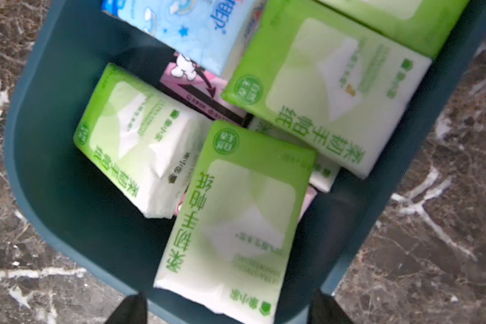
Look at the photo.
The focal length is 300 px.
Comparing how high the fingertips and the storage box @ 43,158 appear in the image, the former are lower.
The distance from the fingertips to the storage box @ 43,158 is 11 centimeters.
